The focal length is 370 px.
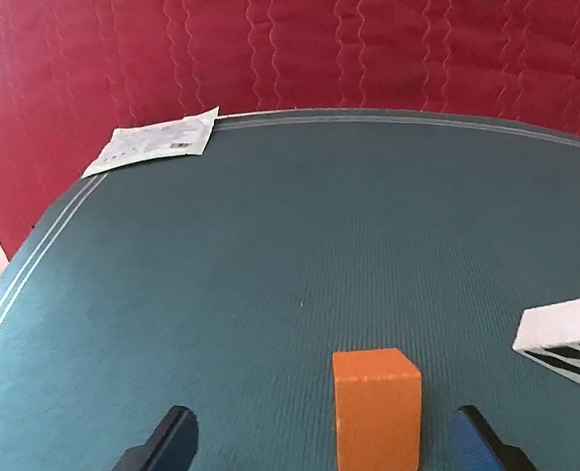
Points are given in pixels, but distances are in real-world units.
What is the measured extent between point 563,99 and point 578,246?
0.922 ft

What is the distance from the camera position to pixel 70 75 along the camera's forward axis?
412 mm

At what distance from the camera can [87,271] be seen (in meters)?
0.222

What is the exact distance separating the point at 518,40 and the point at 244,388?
45.1 cm

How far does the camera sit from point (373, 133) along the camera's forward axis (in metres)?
0.338

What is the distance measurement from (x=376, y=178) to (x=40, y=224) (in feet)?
0.983

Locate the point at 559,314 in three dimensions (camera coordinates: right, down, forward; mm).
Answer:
(123, 30, 132)

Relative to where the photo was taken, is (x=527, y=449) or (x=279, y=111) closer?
(x=527, y=449)

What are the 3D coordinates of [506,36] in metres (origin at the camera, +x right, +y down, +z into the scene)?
(0.236, -0.248, 0.328)

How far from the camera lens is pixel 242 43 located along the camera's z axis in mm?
383

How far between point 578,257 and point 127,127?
1.673ft

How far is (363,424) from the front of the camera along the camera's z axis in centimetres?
10.6

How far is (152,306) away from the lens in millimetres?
188

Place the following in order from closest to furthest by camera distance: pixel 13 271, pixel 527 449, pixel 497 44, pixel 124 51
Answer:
1. pixel 527 449
2. pixel 13 271
3. pixel 497 44
4. pixel 124 51

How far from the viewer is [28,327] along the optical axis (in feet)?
0.616

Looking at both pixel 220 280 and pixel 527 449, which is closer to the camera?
pixel 527 449

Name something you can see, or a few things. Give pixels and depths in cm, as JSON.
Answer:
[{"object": "white wedge", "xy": [564, 343], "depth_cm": 11.7}, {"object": "orange block", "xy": [376, 416], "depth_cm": 10.5}, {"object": "green mat", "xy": [206, 278], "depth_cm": 20.0}]

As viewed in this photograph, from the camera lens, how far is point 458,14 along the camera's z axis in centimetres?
32.9
